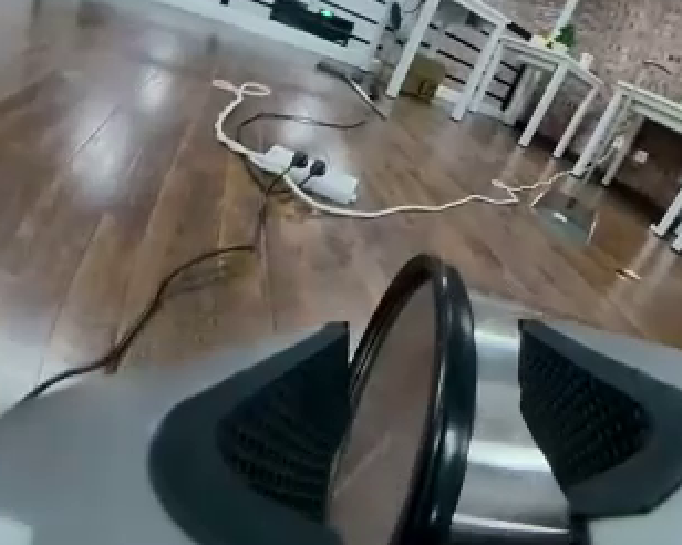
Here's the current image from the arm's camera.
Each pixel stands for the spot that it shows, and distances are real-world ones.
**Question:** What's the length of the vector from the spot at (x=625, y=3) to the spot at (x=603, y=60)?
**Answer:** around 611 millimeters

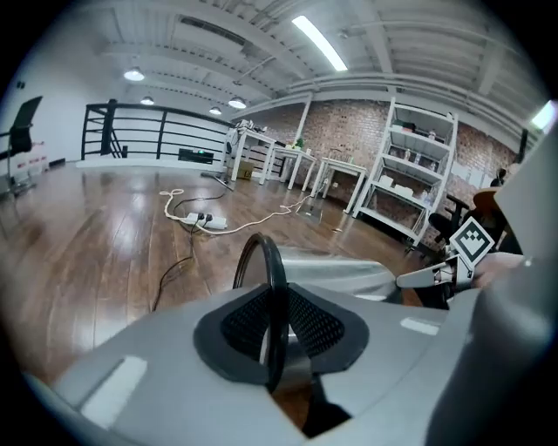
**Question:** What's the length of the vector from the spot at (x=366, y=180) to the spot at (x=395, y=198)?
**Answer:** around 602 millimeters

